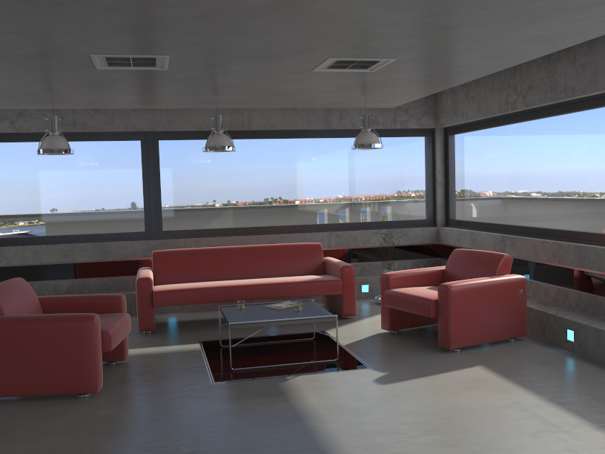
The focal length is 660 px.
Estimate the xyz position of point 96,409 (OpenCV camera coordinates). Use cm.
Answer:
(-157, 139, 498)

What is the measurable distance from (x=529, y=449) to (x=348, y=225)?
5.99m

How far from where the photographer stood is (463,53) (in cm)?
513

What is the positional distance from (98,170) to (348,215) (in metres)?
3.62

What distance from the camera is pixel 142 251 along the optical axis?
356 inches

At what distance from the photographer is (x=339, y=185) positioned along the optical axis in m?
9.77

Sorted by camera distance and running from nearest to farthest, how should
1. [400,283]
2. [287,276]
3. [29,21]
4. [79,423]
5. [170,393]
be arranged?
[29,21] < [79,423] < [170,393] < [400,283] < [287,276]

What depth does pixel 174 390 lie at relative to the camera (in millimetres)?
5400

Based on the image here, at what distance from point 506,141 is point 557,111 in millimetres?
1206

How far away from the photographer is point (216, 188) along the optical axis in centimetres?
937

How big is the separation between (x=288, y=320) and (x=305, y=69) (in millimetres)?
2242

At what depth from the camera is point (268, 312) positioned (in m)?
6.43

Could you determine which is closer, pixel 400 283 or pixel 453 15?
pixel 453 15

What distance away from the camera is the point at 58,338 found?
17.1ft

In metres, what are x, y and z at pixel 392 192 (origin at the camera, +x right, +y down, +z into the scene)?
(1.36, -0.52, 9.96)

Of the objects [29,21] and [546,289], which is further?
[546,289]

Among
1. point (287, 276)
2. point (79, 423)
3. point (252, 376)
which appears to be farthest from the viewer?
point (287, 276)

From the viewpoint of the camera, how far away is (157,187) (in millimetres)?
9132

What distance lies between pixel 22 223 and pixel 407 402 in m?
6.13

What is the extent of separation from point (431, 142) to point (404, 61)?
473cm

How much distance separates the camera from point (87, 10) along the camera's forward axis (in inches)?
143

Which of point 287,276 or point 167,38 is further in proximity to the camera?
point 287,276

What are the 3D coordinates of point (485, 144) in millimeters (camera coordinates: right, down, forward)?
(2464, -1114, 8870)
